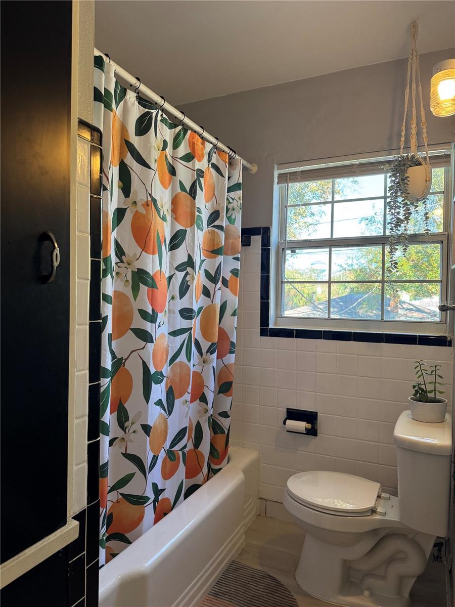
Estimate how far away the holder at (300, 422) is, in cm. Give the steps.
Opposite edges: (283, 420), (317, 424)
Real size ≈ 18.8 cm
Size in the image = √((317 - 283)² + (424 - 420)²) = 34 px
Focal length ≈ 420 px
Distance from the camera = focal length × real size / size in the image = 420 × 18.8 / 34 = 232.2 cm
